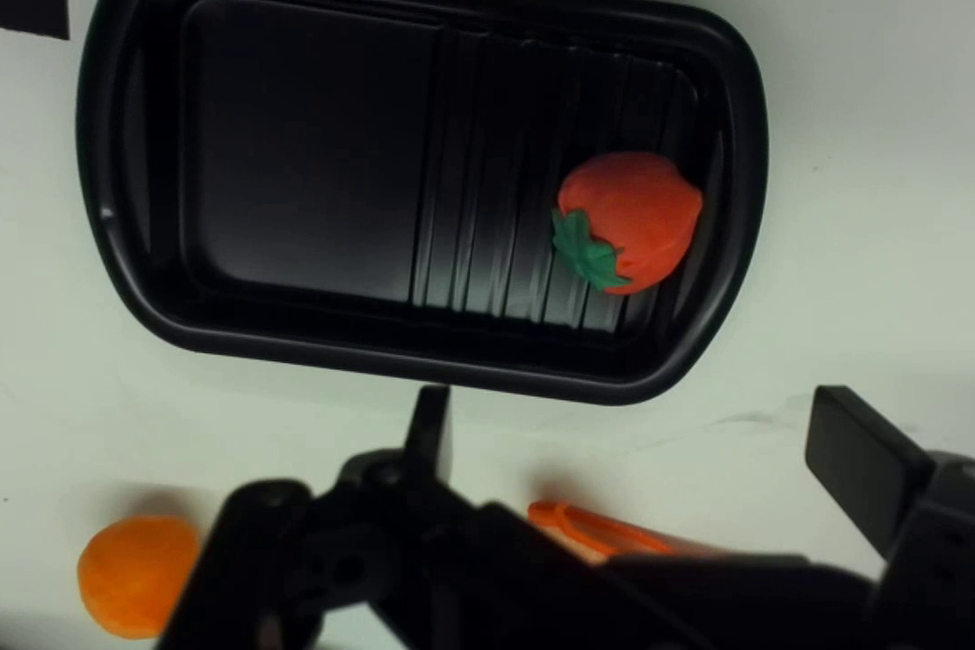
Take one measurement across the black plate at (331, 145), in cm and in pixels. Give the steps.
True size: about 25.7 cm
Edge pixels: (82, 183), (761, 207)
Apparent size = sqrt((761 - 82)^2 + (207 - 183)^2) = 679 px
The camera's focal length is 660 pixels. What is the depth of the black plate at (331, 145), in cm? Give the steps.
Distance from the camera = focal length * true size / apparent size = 660 * 25.7 / 679 = 25.0 cm
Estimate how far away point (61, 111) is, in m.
0.272
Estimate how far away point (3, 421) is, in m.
0.320
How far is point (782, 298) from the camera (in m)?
0.290
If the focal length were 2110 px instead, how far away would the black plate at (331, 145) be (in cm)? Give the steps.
Distance from the camera = focal length * true size / apparent size = 2110 * 25.7 / 679 = 79.9 cm
